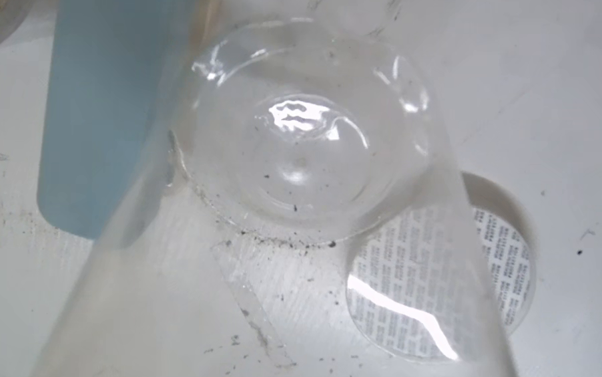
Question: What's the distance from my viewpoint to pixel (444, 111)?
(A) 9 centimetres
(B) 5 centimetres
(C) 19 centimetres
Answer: (C) 19 centimetres

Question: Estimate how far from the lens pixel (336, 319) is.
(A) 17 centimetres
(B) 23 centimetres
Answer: (B) 23 centimetres

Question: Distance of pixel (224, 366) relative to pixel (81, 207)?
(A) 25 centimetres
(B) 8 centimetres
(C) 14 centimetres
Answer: (C) 14 centimetres

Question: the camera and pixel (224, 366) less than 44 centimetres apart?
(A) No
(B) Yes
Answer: (B) Yes

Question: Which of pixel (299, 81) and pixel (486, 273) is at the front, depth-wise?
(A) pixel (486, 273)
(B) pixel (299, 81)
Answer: (B) pixel (299, 81)

